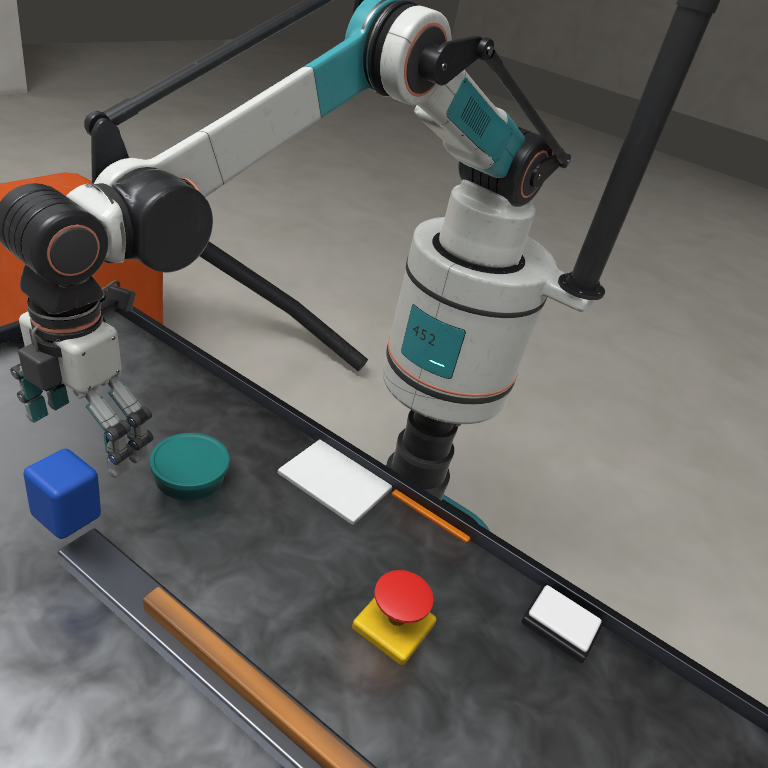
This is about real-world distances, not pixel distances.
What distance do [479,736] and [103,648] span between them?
41.0 cm

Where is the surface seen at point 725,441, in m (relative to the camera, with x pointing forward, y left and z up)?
(2.841, -1.473, -0.248)

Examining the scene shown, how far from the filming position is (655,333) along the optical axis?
3552 mm

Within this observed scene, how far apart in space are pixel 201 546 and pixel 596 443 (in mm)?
2123

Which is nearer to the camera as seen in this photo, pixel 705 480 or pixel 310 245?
pixel 705 480

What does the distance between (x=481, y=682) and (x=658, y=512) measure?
1864 millimetres

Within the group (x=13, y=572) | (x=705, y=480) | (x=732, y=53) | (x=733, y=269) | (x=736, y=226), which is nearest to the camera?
(x=13, y=572)

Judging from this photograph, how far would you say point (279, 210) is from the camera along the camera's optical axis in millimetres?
3915

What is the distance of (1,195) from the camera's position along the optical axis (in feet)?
7.003

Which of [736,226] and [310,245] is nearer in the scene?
[310,245]

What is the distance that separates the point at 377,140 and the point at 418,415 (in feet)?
14.568

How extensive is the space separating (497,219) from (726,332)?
3.108m

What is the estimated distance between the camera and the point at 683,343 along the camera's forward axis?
3.520 meters

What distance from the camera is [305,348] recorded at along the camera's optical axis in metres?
2.801

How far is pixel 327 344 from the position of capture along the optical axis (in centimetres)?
266.8

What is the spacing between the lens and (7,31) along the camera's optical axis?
4444 millimetres

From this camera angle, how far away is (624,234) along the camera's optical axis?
474.1 cm

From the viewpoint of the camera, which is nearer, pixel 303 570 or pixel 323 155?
pixel 303 570

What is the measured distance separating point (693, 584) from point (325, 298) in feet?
6.448

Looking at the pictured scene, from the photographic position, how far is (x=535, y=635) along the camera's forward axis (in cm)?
81.5

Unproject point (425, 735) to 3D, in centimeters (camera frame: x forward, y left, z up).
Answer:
(69.0, -4.3, -36.8)

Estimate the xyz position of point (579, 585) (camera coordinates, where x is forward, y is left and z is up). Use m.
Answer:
(2.042, -0.606, -0.625)

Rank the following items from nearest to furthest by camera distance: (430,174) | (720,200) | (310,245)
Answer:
(310,245)
(430,174)
(720,200)
